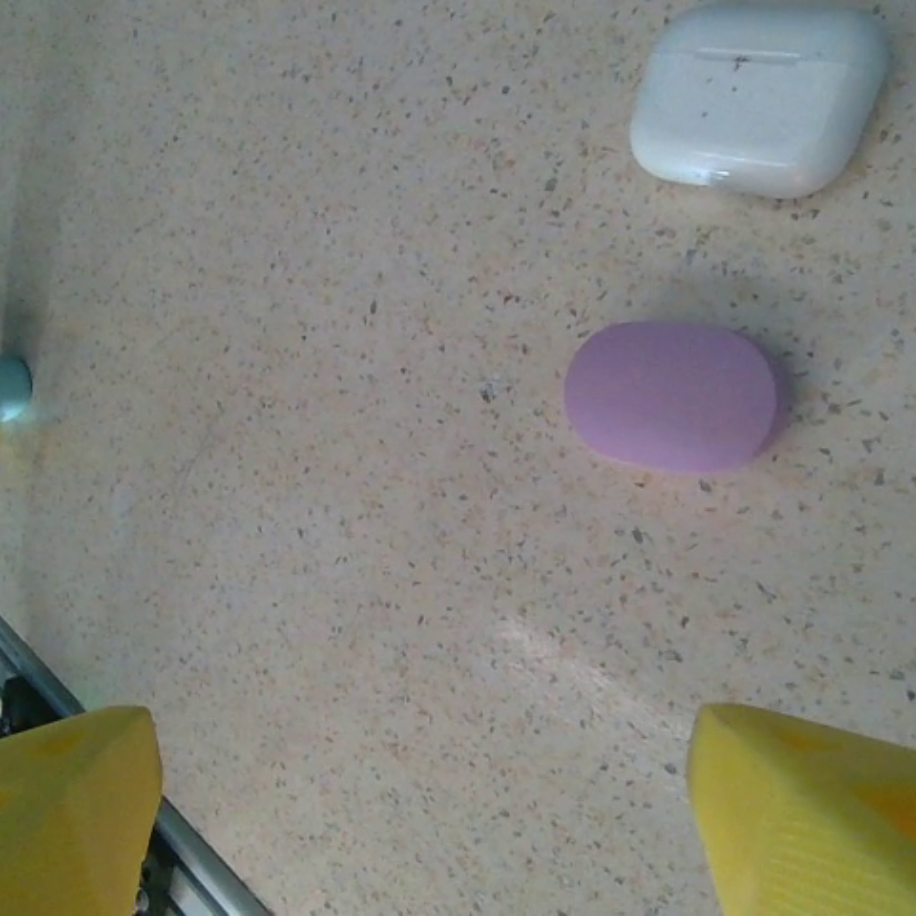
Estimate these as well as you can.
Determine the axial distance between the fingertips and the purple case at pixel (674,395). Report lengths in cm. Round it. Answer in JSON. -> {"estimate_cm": 12}
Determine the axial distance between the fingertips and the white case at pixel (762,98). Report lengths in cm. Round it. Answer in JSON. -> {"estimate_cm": 14}
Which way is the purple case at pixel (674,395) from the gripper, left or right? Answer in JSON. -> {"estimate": "right"}
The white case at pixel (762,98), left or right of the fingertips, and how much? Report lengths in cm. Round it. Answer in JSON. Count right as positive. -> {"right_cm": 9}
